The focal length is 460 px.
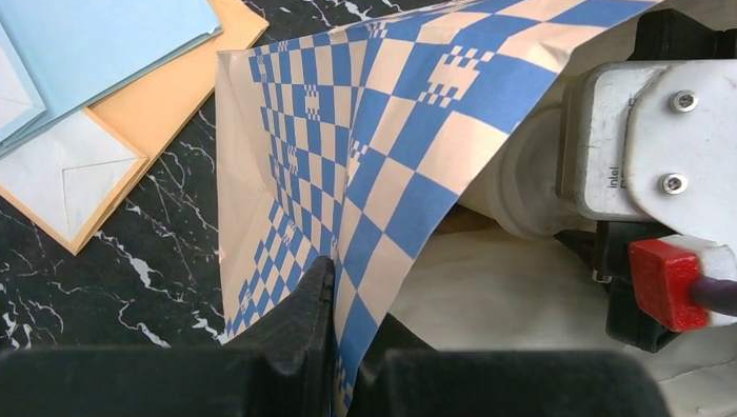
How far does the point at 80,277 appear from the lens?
380mm

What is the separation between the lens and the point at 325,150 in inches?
5.73

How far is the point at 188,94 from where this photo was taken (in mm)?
395

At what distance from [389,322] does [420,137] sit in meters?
0.04

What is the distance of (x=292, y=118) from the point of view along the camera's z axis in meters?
0.17

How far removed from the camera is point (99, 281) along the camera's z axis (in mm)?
381

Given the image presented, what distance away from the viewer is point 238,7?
0.41m

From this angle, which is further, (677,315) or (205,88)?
(205,88)

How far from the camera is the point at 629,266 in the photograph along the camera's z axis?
126 millimetres

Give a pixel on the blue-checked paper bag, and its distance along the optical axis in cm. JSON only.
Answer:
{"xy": [398, 112], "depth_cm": 10.0}

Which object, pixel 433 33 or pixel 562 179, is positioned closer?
pixel 433 33

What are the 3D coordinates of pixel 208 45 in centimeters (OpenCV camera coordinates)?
(-14.3, -14.6, 39.9)

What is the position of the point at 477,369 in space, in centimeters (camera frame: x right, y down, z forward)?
(0.8, 1.1, 3.3)

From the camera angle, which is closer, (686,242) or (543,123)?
(686,242)

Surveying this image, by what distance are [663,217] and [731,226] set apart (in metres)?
0.01

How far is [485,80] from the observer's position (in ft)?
0.27

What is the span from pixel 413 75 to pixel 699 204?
0.259 ft
